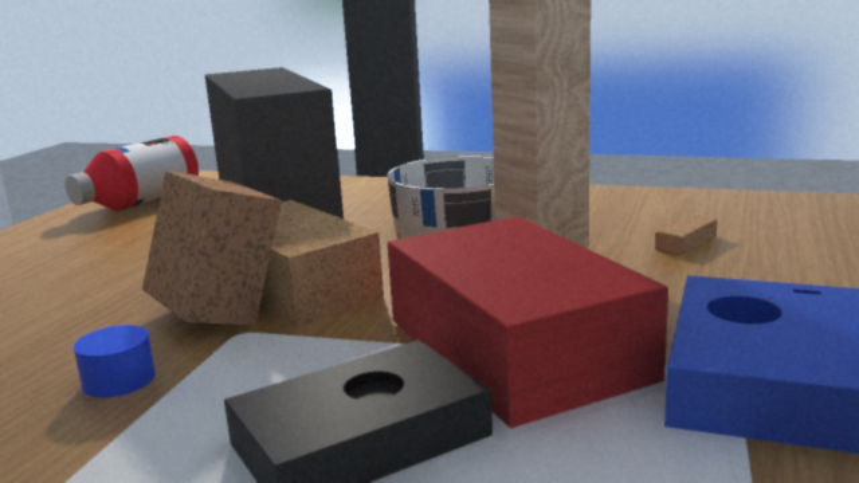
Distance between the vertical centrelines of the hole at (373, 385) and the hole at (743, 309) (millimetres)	203
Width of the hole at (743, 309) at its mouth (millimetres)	38
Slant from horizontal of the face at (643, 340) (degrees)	90
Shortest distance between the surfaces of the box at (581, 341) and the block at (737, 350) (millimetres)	4
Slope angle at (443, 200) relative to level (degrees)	88
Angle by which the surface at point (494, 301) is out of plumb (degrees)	90
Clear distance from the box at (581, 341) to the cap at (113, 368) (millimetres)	147
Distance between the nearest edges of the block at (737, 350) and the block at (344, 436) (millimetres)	83
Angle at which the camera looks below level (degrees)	19
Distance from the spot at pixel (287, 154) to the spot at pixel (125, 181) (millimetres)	235
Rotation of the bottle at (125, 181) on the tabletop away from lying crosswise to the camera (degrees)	53
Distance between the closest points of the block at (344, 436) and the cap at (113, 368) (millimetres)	92
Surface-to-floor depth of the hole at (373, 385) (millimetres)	6
